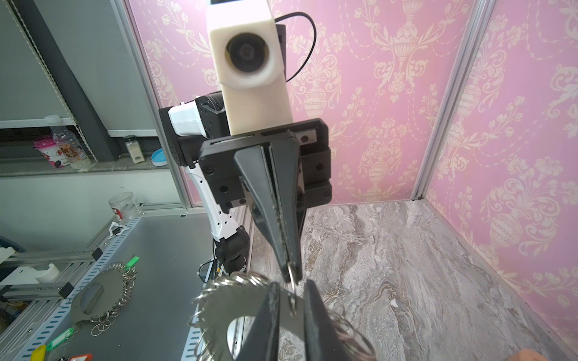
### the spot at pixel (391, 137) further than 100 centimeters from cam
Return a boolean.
False

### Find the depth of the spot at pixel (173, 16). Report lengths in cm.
58.0 centimeters or so.

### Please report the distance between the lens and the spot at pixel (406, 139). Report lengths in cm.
80.4 centimeters.

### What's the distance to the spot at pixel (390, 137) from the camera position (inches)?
It's about 31.3 inches away.

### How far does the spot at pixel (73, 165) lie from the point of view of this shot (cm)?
Somewhere near 85.1 centimeters.

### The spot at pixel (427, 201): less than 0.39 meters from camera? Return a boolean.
False

